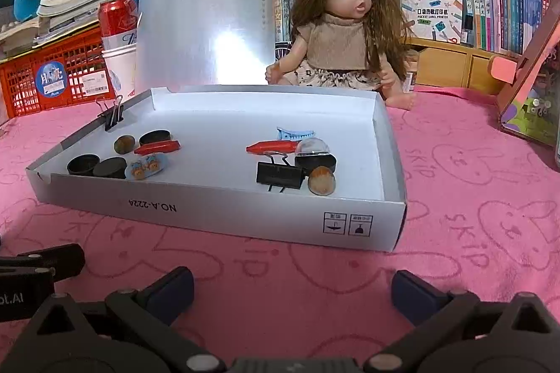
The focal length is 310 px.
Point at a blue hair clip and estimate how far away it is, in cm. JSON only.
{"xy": [283, 135], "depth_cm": 29.0}
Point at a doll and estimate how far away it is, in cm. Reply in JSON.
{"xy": [346, 18], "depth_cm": 38.1}
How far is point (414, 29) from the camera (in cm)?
44.9
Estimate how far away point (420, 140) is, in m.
0.314
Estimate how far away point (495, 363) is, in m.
0.048
